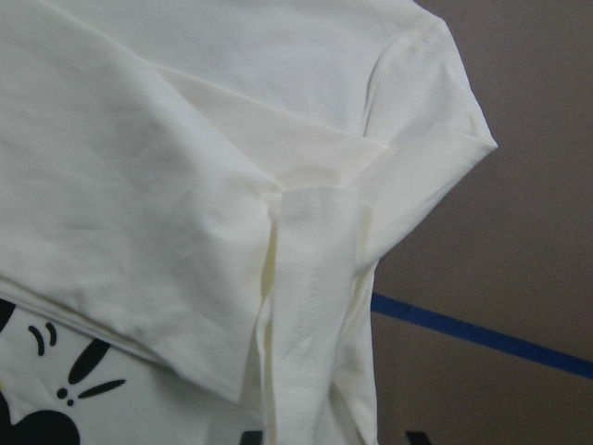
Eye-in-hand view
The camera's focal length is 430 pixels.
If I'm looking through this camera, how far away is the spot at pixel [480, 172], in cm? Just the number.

27.1

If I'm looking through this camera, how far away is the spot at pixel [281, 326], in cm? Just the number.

19.8

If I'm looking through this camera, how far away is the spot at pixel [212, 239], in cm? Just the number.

21.8

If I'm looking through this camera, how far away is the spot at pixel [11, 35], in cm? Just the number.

22.9

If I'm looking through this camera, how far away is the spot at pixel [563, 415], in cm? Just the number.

25.3

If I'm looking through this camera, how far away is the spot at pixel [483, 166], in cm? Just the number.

27.2

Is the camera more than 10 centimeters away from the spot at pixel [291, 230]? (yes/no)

Yes.

